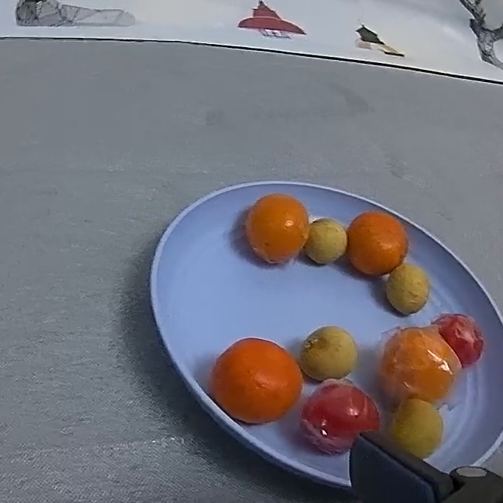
In this picture, the blue plate @ 214,293 is positioned, with respect to the deer drawing @ 36,1, to the right.
Measured against the deer drawing @ 36,1, the orange fruit @ 256,382 falls to the right in the image.
the orange fruit @ 256,382 is the destination; in depth from the camera, the deer drawing @ 36,1 goes closer
For the blue plate @ 214,293 versus the deer drawing @ 36,1 in the camera frame, the vertical direction is down.
toward the deer drawing @ 36,1, the camera-relative depth direction for the blue plate @ 214,293: farther
Vertical direction of the orange fruit @ 256,382 from the deer drawing @ 36,1 in the frame: down
